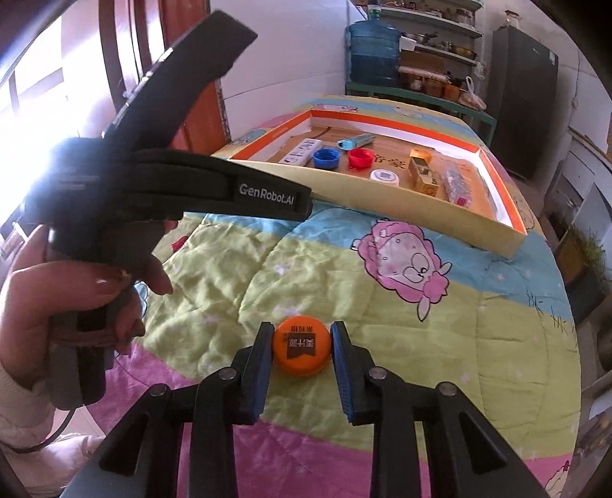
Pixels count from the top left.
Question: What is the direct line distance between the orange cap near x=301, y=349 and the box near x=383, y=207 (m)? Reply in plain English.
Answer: Straight-line distance, the orange cap near x=301, y=349 to the box near x=383, y=207: 0.137 m.

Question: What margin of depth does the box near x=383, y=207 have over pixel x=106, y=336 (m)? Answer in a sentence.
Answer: The camera's distance to the box near x=383, y=207 is greater than its distance to pixel x=106, y=336 by 0.106 m.

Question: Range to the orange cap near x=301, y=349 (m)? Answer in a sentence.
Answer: From where the picture was taken, the orange cap near x=301, y=349 is about 0.105 m away.

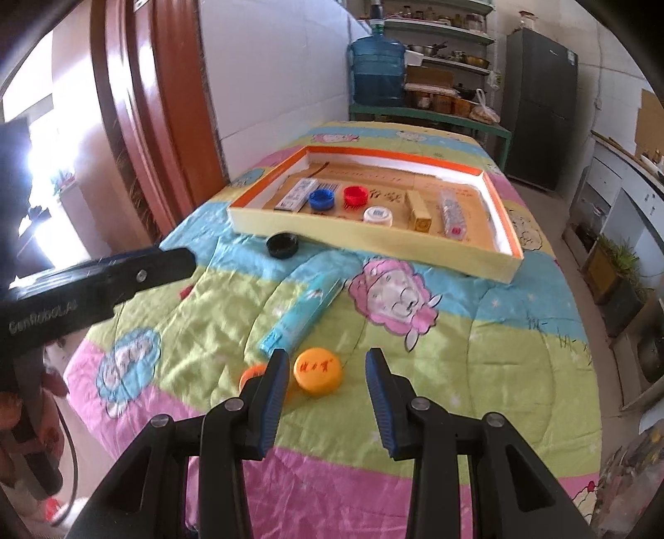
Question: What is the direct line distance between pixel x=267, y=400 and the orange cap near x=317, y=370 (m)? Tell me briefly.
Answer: Straight-line distance, pixel x=267, y=400 to the orange cap near x=317, y=370: 0.067 m.

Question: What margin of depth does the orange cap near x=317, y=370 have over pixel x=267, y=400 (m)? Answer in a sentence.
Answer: The camera's distance to the orange cap near x=317, y=370 is greater than its distance to pixel x=267, y=400 by 0.065 m.

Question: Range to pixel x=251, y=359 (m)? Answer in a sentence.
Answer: From where the picture was taken, pixel x=251, y=359 is about 0.166 m away.

